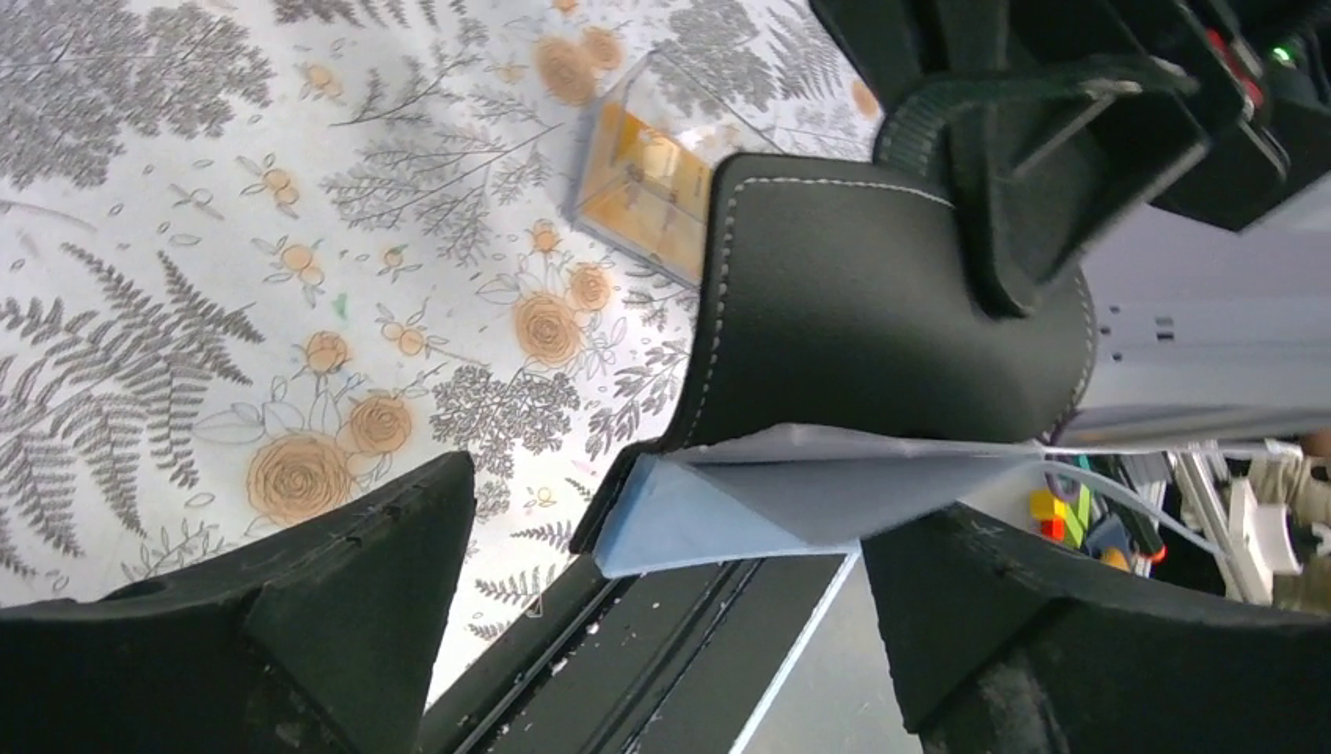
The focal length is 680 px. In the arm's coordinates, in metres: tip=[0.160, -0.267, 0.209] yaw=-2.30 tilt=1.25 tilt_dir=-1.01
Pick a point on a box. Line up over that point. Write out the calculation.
Box: pixel (658, 148)
Spot straight below the gripper: (658, 469)
Error right in the image ~ 0.145 m
Error up in the image ~ 0.246 m
Image right, in the arm's axes = (cos(yaw), sin(yaw)) = (cos(-2.30), sin(-2.30)) = (-0.666, -0.746)
Image up, in the arm's axes = (-sin(yaw), cos(yaw)) = (0.746, -0.666)
Move = error right * image right + error up * image up = 0.145 * (-0.666, -0.746) + 0.246 * (0.746, -0.666) = (0.087, -0.272) m
Goal = tip + move = (0.160, -0.267) + (0.087, -0.272) = (0.247, -0.539) m
Distance to move = sqrt(0.087**2 + (-0.272)**2) = 0.286 m
Lined up before the move (within 0.02 m)? 0.286 >= 0.02, so no
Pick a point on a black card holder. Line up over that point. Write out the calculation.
Black card holder: pixel (853, 341)
Spot straight below the gripper: (658, 469)
Error right in the image ~ 0.005 m
Error up in the image ~ 0.017 m
Image right, in the arm's axes = (cos(yaw), sin(yaw)) = (cos(-2.30), sin(-2.30)) = (-0.666, -0.746)
Image up, in the arm's axes = (-sin(yaw), cos(yaw)) = (0.746, -0.666)
Move = error right * image right + error up * image up = 0.005 * (-0.666, -0.746) + 0.017 * (0.746, -0.666) = (0.009, -0.015) m
Goal = tip + move = (0.160, -0.267) + (0.009, -0.015) = (0.169, -0.282) m
Distance to move = sqrt(0.009**2 + (-0.015)**2) = 0.017 m
Lined up before the move (within 0.02 m)? 0.017 < 0.02, so yes
